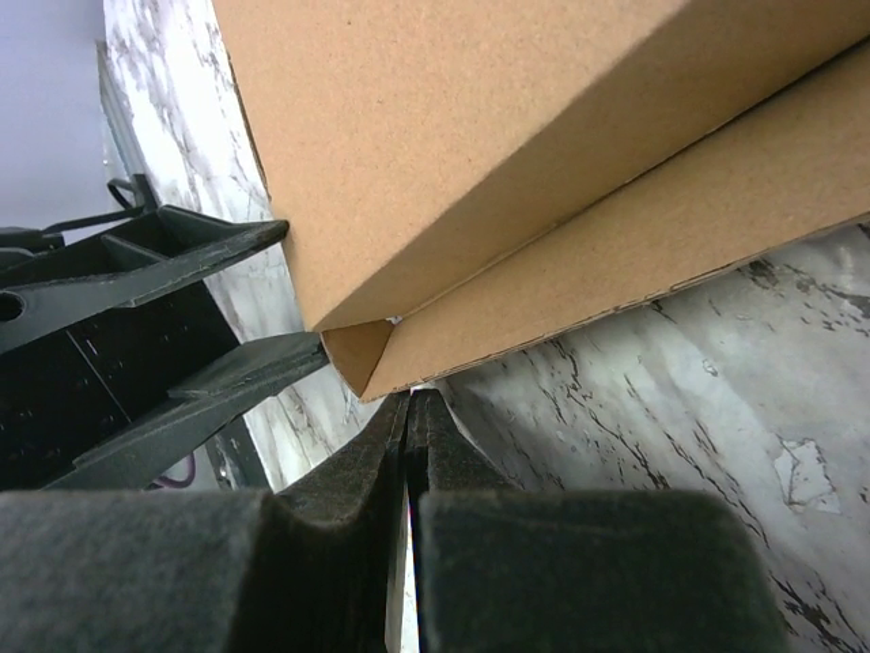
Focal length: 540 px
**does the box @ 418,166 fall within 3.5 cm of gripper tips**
No

